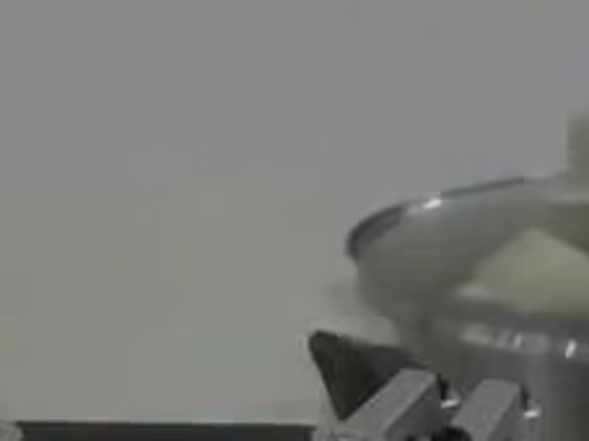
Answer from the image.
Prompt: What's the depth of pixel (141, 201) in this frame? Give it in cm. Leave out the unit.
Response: 72.3

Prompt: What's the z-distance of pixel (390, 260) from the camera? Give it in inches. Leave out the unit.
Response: 17.8

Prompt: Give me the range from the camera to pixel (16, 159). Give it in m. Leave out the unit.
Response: 0.703

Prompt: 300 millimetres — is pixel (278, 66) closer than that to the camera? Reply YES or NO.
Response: NO

